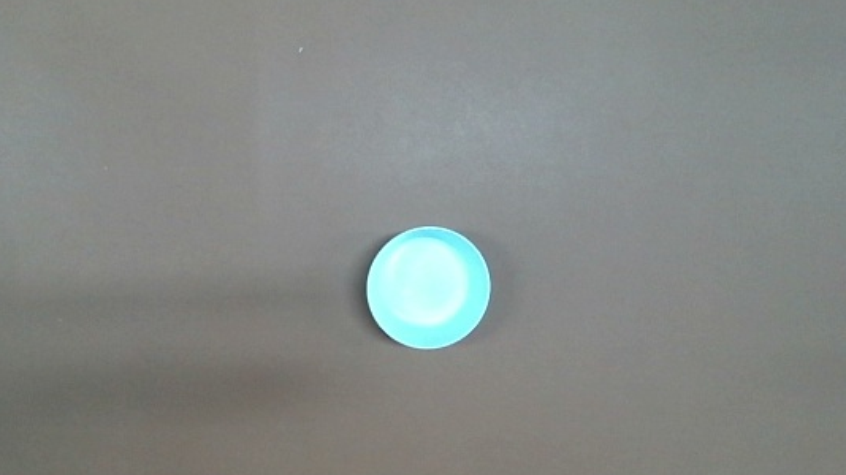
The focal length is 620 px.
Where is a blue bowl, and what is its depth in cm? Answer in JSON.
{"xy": [428, 277], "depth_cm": 62.5}
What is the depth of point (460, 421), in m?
0.658
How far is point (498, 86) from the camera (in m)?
0.603
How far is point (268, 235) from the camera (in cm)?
62.6
